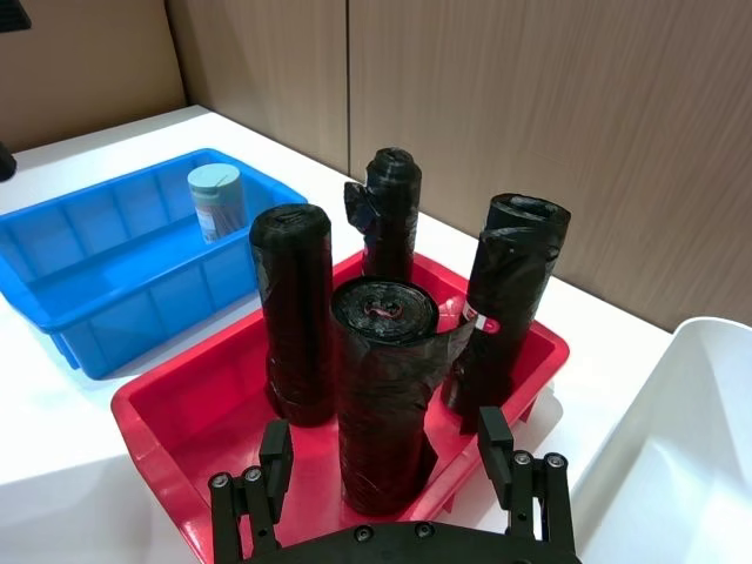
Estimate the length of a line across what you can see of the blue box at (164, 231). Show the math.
Real span ≈ 24.5 cm
Edge pixels: (22, 313), (264, 175)
Apparent span = √((264 - 22)² + (313 - 175)²) = 279 px
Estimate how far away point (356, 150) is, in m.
0.60
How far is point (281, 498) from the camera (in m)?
0.14
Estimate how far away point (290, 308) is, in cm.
26.1
